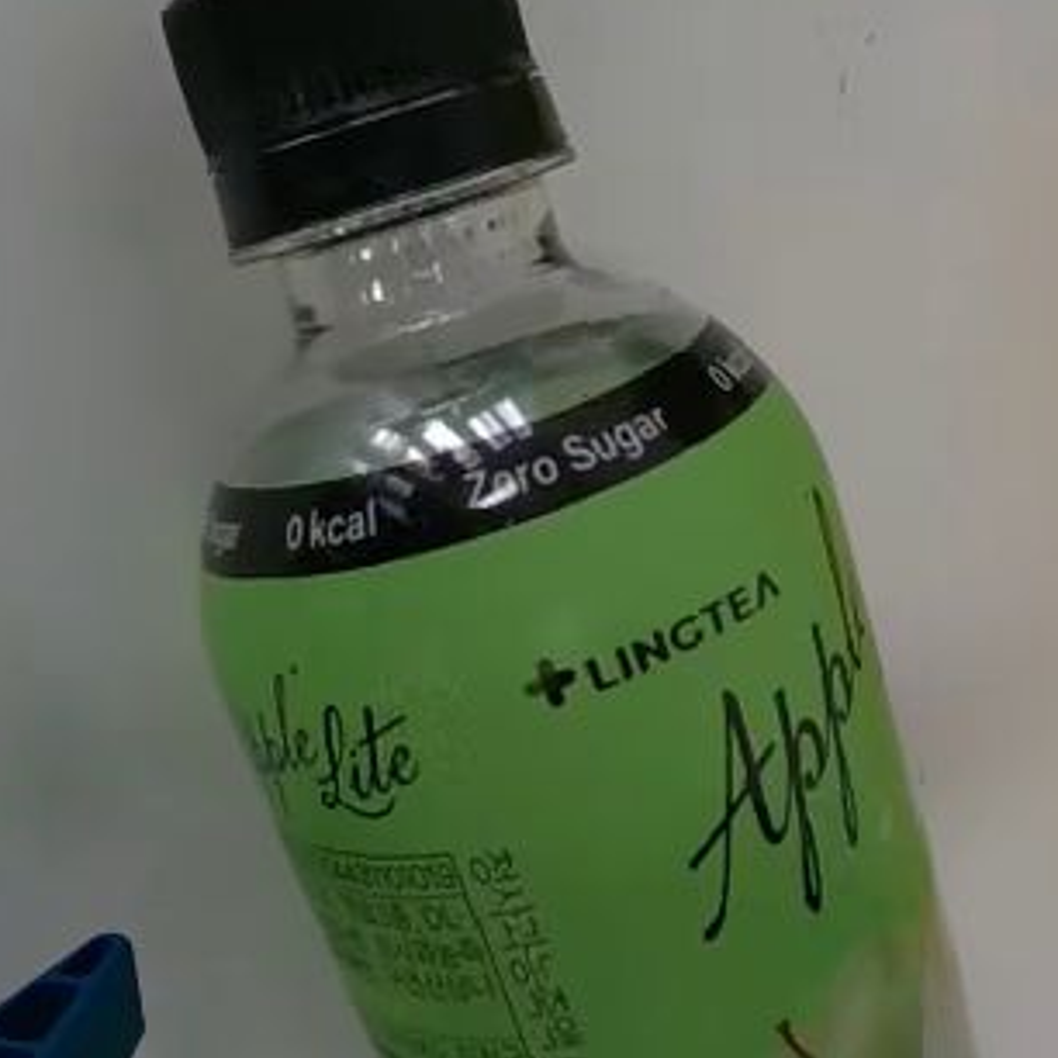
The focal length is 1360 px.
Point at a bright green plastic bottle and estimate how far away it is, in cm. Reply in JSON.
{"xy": [606, 841], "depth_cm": 11.1}
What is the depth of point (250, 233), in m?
0.12
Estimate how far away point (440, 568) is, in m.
0.11
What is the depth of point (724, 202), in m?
0.18
